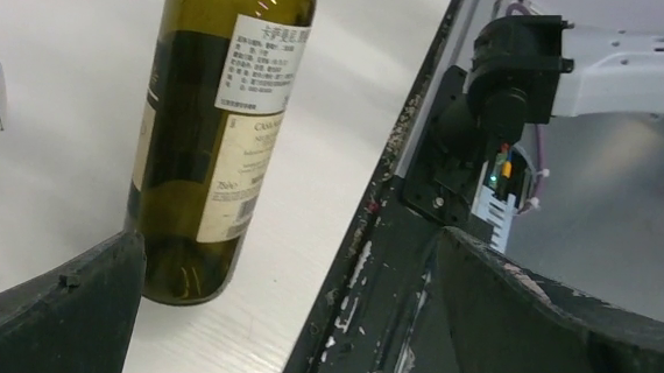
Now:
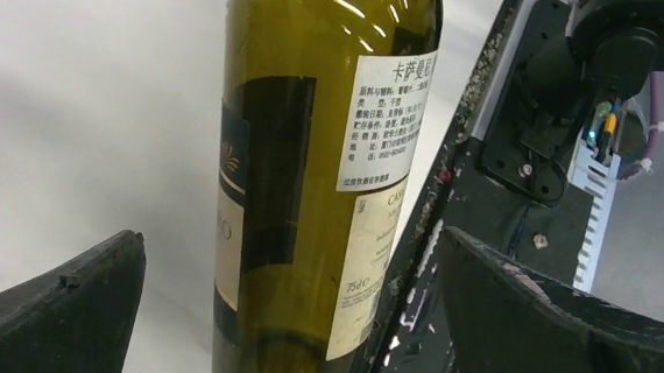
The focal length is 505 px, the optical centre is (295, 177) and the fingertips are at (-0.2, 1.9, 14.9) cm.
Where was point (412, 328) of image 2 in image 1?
[346, 330]
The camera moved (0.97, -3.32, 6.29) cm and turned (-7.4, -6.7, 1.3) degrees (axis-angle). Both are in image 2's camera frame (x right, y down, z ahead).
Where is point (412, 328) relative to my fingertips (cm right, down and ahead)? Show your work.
Match in image 1: (346, 330)
Lens distortion: small
Without the rotation = (346, 330) rotated by (7.4, 6.7, -1.3) degrees = (407, 261)
Disparity in y = 261 - 328 = -67 px
Pixels from centre = 261 - 177 = 84 px
Depth = (focal length * move down - pixels from centre * move ahead) / disparity = (505 * (-3.32) - 84 * 6.29) / (-67) = (-1676.6 - 528.36) / (-67) = -2204.96 / (-67) = 32.9 cm
Right of the camera = (x - centre x) * depth / focal length = (412 - 295) * 32.9 / 505 = 7.6 cm
Down from the camera = (y - centre y) * depth / focal length = (328 - 177) * 32.9 / 505 = 9.8 cm
Offset = (right, down, depth) - fingertips = (7.6, 9.8, 32.9) - (-0.2, 1.9, 14.9) = (7.8, 7.9, 18.0) cm
Would closing now pinch that exact spot? no
